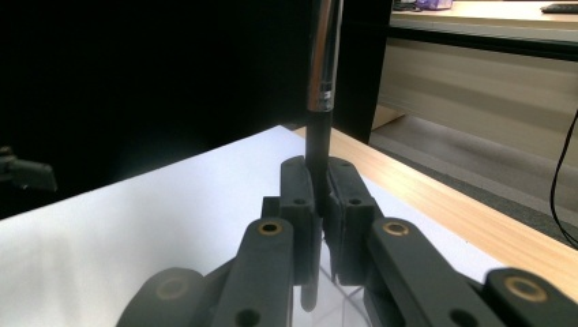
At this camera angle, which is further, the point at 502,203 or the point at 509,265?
the point at 502,203

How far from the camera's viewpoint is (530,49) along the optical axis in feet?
2.53

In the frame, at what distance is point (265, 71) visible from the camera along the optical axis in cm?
89.3

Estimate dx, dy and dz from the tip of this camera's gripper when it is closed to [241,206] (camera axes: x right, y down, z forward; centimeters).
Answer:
(-7.3, 5.4, 29.6)

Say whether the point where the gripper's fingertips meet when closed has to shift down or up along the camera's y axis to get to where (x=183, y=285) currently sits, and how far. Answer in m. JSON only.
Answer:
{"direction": "down", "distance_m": 0.017}

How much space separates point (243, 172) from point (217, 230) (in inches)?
5.04

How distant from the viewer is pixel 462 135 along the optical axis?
1.79 metres

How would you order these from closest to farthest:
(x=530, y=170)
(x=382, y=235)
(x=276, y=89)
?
(x=382, y=235), (x=276, y=89), (x=530, y=170)

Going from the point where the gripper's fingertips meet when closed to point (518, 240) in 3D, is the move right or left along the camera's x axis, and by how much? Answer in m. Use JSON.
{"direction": "right", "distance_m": 0.265}

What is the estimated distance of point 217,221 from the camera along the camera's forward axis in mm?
387

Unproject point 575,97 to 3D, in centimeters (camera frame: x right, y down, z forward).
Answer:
(98.6, -22.4, 101.2)

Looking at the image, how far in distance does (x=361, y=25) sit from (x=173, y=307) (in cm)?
119.3

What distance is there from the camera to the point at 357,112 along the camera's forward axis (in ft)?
4.20

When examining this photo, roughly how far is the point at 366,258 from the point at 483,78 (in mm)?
1432

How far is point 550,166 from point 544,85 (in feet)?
2.03

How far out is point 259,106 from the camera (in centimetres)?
93.4

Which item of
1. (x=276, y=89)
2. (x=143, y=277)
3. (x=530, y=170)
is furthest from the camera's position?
(x=530, y=170)

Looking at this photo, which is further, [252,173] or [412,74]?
[412,74]

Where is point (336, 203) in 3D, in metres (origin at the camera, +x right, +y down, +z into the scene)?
(0.013, 0.011, 0.082)

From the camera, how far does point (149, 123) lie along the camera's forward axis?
2.461 ft

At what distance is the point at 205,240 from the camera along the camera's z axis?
0.36 m

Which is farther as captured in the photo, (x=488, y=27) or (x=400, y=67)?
(x=400, y=67)

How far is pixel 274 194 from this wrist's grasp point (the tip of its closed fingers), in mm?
316

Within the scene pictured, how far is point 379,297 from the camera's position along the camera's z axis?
0.221 feet

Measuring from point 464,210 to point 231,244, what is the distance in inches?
12.25

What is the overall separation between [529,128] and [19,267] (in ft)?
4.99

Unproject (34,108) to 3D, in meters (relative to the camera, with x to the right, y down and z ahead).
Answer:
(-0.523, -0.112, 0.605)
